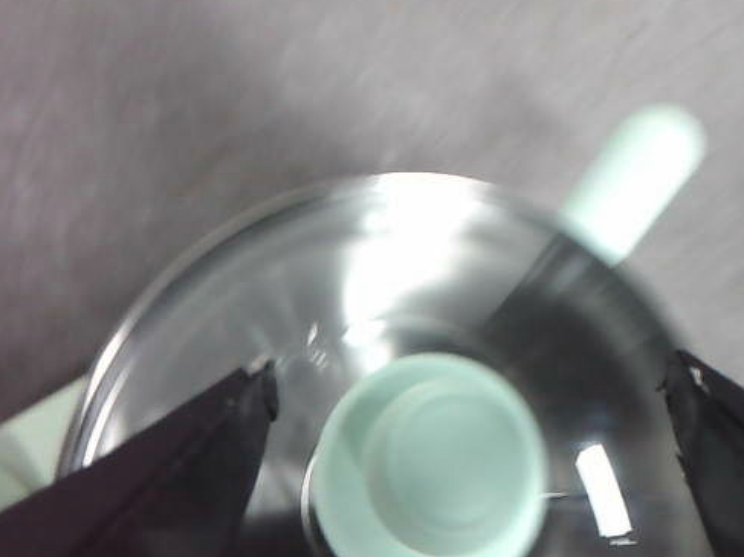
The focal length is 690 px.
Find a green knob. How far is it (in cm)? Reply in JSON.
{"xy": [426, 463], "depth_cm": 13.3}
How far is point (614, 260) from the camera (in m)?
0.209
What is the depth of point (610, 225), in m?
0.238
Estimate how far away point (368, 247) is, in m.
0.198
